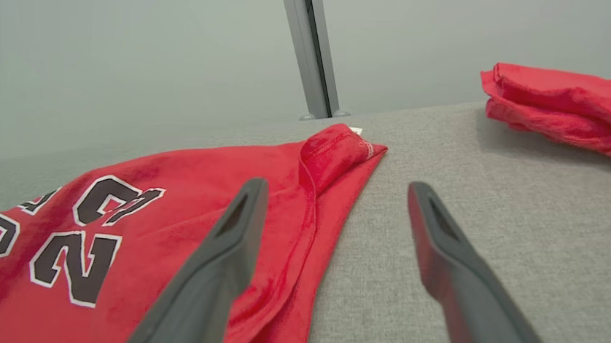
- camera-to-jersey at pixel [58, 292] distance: 234 mm.
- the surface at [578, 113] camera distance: 235 mm.
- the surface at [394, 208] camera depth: 241 mm.
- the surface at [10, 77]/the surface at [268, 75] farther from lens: The surface at [10, 77].
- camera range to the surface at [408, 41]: 598 mm.
